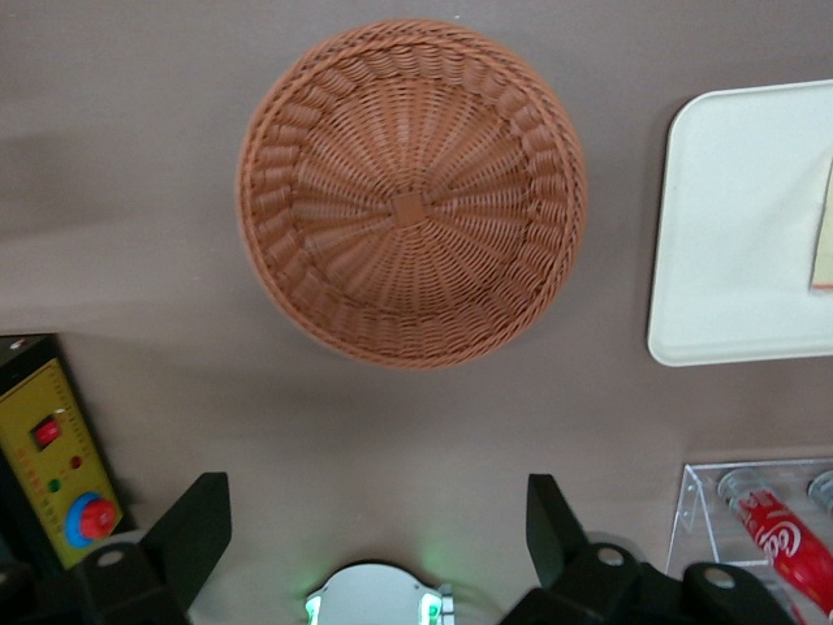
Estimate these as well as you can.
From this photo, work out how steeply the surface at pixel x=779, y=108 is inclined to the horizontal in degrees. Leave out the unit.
0
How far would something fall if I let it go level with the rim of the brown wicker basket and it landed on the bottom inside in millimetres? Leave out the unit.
46
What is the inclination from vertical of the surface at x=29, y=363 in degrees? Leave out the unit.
1
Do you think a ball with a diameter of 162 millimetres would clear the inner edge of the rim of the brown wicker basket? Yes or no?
yes
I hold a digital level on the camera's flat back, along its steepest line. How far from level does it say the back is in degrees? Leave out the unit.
24
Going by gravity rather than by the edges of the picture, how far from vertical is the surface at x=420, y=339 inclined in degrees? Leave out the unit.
33
